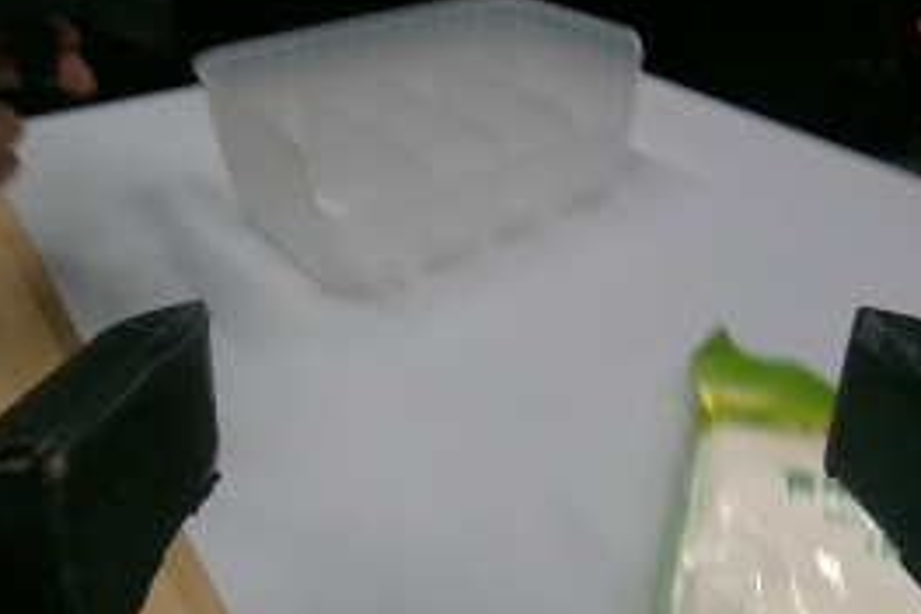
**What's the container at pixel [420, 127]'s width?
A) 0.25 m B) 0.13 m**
A

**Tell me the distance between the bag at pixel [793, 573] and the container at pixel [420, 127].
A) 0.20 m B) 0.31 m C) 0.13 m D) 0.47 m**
B

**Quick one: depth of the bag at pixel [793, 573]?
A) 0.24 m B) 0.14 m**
A

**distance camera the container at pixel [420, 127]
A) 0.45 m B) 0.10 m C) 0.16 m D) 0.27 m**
A

